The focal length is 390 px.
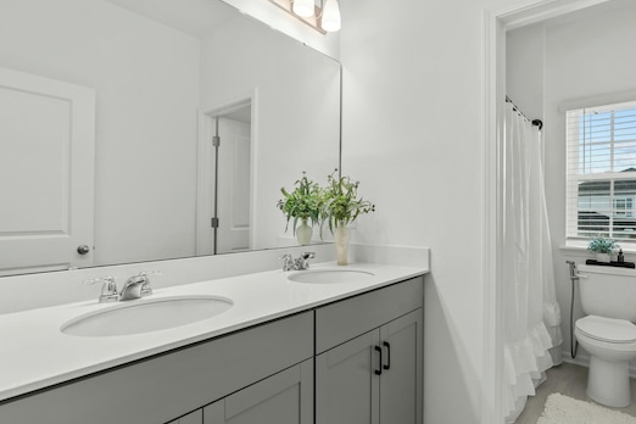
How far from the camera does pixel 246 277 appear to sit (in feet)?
5.56

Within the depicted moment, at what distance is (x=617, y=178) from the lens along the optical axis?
2.80 meters

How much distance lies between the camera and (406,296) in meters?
1.72

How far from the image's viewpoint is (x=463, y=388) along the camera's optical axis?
5.72 ft

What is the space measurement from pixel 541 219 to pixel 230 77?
2.26m

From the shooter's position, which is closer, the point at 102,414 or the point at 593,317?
the point at 102,414

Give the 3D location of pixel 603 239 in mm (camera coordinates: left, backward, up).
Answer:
(-2093, -2760, -201)

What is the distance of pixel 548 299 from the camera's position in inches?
109

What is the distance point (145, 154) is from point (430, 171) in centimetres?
122

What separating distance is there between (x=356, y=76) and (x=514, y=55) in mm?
1442

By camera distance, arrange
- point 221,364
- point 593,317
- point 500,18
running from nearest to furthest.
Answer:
1. point 221,364
2. point 500,18
3. point 593,317

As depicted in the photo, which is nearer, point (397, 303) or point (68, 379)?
point (68, 379)

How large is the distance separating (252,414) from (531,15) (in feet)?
6.01

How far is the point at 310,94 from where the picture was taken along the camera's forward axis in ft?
6.97

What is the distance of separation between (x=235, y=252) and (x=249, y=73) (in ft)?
2.64

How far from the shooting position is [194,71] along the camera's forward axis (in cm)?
157

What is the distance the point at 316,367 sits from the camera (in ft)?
4.16

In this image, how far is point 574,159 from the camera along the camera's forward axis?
2.98 meters

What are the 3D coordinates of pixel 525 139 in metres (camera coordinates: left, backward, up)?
(-1.36, -2.49, 0.47)

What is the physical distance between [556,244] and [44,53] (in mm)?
3270

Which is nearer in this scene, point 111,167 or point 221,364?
point 221,364

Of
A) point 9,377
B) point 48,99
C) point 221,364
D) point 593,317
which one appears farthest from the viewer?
point 593,317

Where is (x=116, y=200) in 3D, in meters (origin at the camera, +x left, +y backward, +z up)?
(0.68, -1.37, 0.04)
